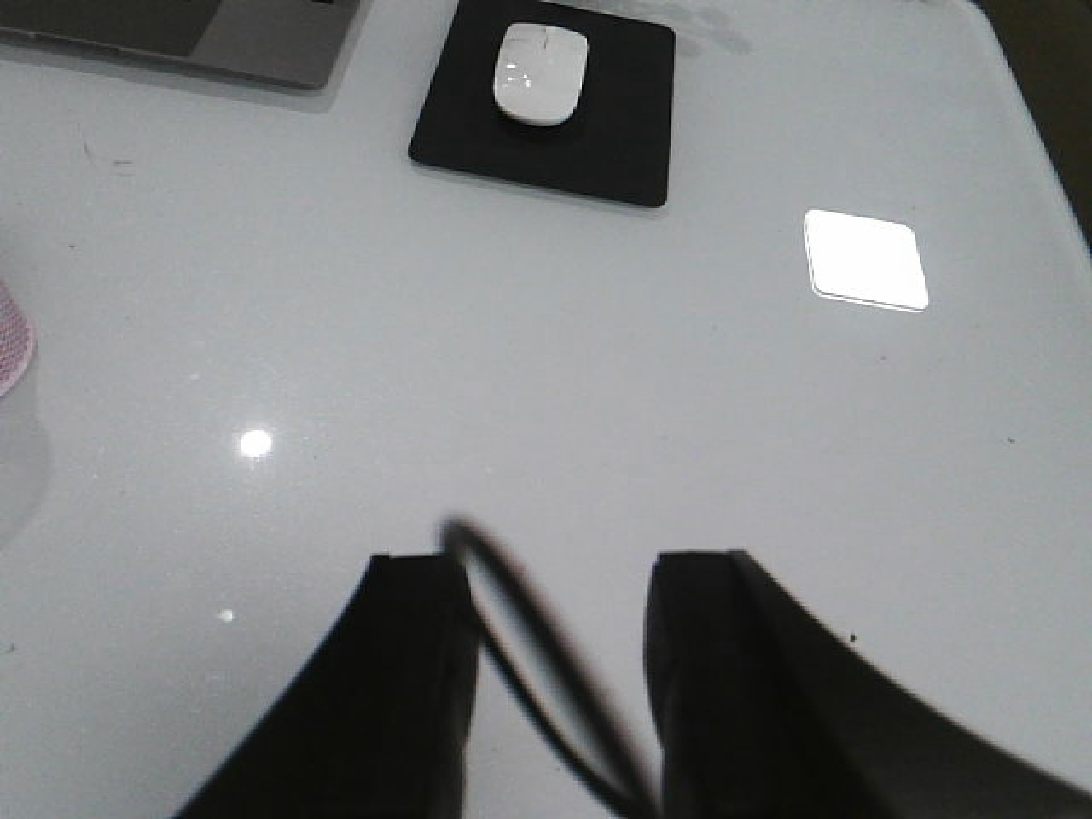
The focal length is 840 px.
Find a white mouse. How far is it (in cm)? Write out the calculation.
Position in the image: (540, 58)
Edge pixels: (495, 67), (582, 82)
Size in pixels = √((582 - 495)² + (82 - 67)²) = 88 px
Physical size ≈ 5.8 cm
Depth = focal length × physical size / size in pixels = 840 × 5.8 / 88 = 55.4 cm
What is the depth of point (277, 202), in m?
0.485
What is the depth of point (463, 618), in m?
0.102
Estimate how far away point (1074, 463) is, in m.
0.454
